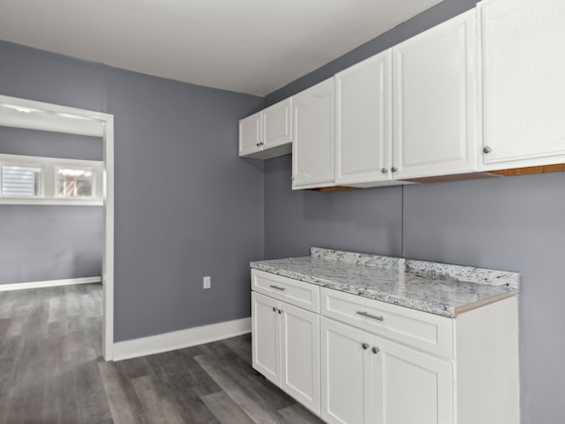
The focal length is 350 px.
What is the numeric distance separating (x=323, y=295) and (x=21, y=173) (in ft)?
18.6

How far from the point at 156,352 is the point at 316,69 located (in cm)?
285

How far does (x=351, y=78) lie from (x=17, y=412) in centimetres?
292

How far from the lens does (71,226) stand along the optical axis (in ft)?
19.3

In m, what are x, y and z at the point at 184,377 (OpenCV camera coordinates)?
(-0.74, 1.24, 2.63)

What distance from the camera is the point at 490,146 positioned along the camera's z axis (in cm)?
153

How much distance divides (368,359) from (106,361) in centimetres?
227

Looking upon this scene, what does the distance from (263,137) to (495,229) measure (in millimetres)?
1983

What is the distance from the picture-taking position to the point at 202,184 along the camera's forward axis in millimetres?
3417

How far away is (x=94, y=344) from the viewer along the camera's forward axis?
10.7ft

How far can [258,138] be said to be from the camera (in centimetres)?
321

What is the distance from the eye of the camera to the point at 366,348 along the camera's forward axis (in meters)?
1.72

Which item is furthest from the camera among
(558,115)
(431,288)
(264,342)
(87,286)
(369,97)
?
(87,286)

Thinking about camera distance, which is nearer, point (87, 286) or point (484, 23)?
point (484, 23)

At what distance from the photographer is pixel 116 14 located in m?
2.21

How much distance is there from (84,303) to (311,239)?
3.45 metres

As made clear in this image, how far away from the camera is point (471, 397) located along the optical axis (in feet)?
4.72

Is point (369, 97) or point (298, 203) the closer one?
point (369, 97)

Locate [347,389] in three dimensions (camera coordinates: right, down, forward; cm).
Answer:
(34, 93, 184)

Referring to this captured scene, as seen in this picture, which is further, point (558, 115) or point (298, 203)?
point (298, 203)

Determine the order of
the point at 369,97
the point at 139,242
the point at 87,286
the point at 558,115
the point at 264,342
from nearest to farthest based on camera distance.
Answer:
the point at 558,115, the point at 369,97, the point at 264,342, the point at 139,242, the point at 87,286

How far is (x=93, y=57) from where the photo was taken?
280 centimetres

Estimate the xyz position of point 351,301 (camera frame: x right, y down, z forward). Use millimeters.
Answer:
(355, 463, 1819)
